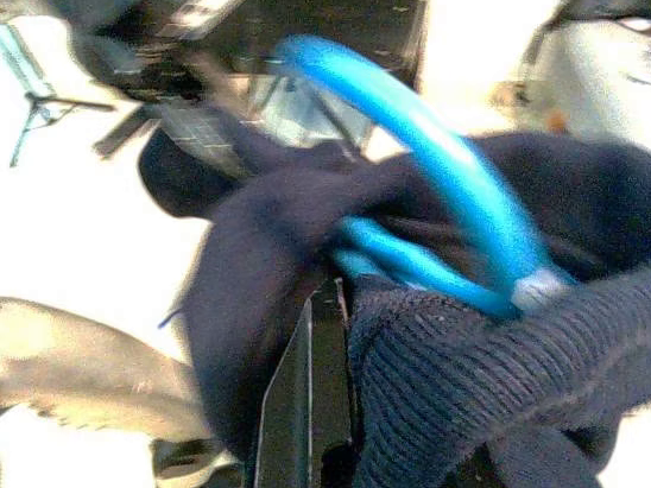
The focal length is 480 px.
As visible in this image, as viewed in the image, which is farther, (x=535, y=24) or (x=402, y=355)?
(x=535, y=24)

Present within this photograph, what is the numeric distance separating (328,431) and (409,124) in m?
0.04

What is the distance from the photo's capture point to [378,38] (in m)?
0.95

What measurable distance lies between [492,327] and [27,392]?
396 millimetres

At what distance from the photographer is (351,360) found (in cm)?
7.1

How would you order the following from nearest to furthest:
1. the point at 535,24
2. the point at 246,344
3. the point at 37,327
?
the point at 246,344
the point at 37,327
the point at 535,24

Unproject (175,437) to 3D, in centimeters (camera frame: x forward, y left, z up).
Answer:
(52.6, 16.5, -21.2)

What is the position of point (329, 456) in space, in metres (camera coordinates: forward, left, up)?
(0.061, 0.000, -0.027)

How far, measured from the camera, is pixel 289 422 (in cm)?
6.7

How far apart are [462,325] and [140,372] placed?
0.43m

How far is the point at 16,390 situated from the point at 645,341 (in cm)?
40.4

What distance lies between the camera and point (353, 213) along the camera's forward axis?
0.334 ft

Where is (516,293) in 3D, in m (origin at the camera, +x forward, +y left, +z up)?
(0.073, -0.029, -0.007)

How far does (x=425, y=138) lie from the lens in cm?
6.8

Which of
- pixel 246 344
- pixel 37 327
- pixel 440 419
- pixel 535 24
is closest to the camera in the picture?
pixel 440 419

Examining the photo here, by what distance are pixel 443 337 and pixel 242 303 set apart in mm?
50

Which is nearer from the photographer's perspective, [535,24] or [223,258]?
[223,258]

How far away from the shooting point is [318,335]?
0.08 meters

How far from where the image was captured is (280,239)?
0.329 feet

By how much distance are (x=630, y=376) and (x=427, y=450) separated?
0.109 feet

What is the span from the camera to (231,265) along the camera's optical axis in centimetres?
10.4

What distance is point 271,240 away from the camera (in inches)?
3.97

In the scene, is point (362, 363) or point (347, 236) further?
point (347, 236)
